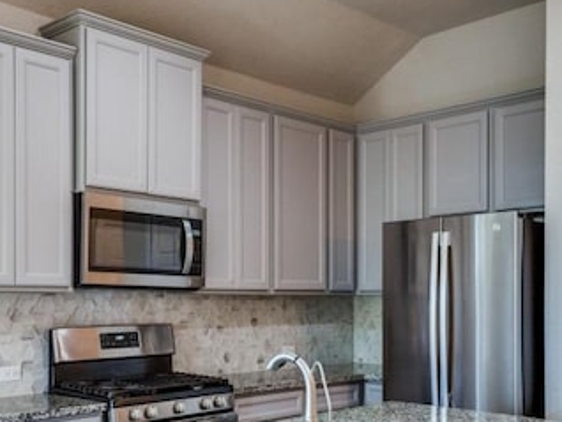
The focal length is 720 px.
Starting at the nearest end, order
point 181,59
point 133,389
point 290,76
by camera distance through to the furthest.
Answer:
point 133,389 < point 181,59 < point 290,76

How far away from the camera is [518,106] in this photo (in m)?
4.00

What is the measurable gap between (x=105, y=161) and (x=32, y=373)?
1.06 metres

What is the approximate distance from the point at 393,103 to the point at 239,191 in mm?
1455

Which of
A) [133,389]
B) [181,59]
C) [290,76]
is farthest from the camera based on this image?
[290,76]

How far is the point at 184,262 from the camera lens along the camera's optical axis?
3696 millimetres

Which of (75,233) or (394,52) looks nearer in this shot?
(75,233)

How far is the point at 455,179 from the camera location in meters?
4.24

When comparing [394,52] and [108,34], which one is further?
[394,52]

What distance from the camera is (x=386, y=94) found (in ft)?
16.6

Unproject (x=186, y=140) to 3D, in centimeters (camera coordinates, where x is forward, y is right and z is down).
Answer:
(376, -48, -35)

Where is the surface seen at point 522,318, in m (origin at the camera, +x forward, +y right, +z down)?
(3.36, 1.15, 0.51)

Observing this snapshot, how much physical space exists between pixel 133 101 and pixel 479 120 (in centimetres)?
194

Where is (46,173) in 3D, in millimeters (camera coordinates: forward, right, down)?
(3264, -1023, -155)

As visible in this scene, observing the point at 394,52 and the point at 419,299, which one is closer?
the point at 419,299

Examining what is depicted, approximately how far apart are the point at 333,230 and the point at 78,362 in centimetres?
186

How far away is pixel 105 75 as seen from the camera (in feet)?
11.3

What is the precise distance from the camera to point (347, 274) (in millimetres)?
4726

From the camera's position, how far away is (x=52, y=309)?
11.6 feet

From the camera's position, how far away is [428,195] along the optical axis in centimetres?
438

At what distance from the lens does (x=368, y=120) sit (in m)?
5.16

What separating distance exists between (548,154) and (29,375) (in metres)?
2.70

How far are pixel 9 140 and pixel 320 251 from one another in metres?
2.08
